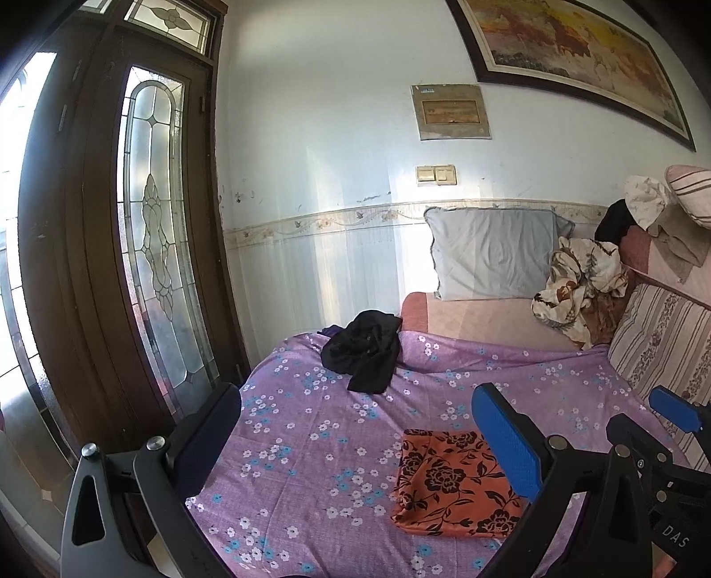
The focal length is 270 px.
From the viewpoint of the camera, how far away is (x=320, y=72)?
3.172 feet

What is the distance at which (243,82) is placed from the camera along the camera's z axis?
103.2cm

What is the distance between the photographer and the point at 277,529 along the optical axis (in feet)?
1.201

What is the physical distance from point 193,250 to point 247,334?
562 millimetres

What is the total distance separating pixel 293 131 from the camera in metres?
1.096

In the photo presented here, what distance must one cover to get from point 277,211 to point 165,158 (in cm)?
61.9

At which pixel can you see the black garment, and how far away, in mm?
[362,351], 945 mm

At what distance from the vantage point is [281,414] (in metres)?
0.739

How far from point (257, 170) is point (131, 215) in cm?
67.6

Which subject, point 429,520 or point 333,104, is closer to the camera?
point 429,520

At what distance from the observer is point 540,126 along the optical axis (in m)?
0.838

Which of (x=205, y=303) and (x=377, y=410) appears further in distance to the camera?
(x=205, y=303)

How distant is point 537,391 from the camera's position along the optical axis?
674 millimetres

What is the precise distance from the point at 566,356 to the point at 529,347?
17.4 cm

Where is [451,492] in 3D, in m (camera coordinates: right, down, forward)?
(0.175, 0.336, 0.385)

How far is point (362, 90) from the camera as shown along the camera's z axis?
97.3 centimetres

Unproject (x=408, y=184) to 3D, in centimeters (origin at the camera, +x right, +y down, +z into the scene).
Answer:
(23.1, -51.9, 107.5)

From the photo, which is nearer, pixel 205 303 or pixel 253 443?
pixel 253 443
